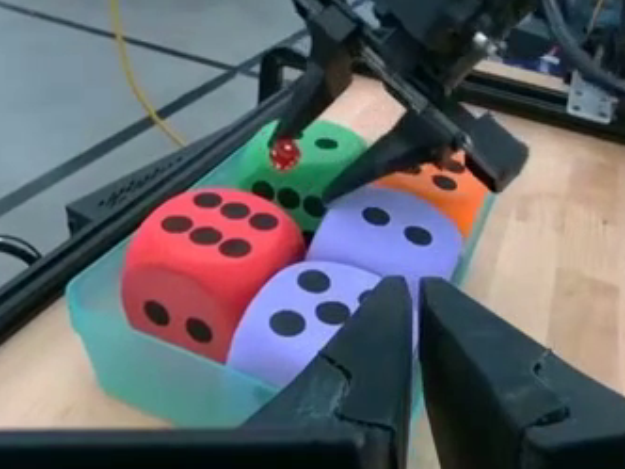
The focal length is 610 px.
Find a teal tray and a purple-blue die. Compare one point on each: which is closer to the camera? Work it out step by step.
Teal tray: pixel (177, 385), depth ~ 29.1 cm
Purple-blue die: pixel (386, 234), depth ~ 34.6 cm
Depths: 29.1 < 34.6
Closer to the camera: teal tray
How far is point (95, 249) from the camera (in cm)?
40.9
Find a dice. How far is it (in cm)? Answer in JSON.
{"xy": [215, 240], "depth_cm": 32.0}
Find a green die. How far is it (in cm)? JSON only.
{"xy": [334, 145], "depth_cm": 44.2}
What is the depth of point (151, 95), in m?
2.497
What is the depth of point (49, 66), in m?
2.616
